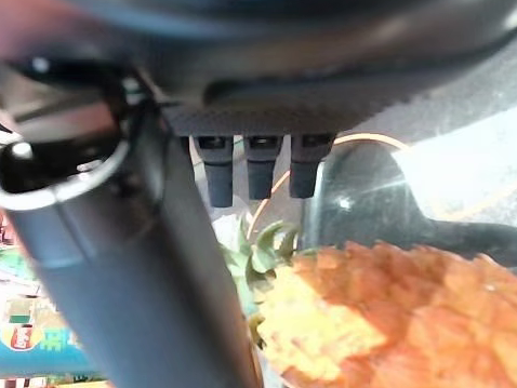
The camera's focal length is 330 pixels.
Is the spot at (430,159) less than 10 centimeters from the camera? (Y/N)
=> N.
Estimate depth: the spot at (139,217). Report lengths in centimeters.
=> 6 centimeters.
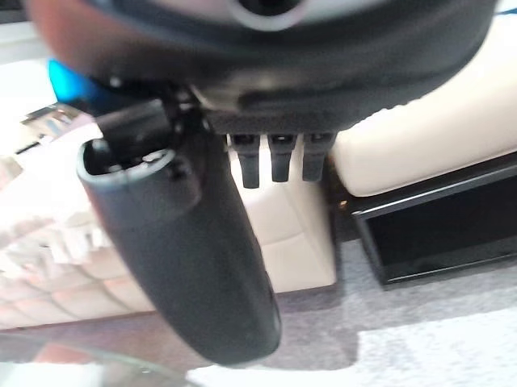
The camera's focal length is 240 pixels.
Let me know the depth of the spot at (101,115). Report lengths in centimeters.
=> 6 centimeters.
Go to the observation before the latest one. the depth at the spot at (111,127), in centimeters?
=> 6 centimeters.
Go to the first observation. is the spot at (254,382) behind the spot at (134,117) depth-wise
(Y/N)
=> Y.
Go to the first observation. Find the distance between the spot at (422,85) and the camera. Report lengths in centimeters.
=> 7 centimeters.
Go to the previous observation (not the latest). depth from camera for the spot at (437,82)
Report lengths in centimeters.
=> 7 centimeters.
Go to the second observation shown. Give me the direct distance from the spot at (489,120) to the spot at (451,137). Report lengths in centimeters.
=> 4 centimeters.
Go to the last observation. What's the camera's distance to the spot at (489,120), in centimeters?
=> 32 centimeters.
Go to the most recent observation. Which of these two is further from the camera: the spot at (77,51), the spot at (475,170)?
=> The spot at (475,170).
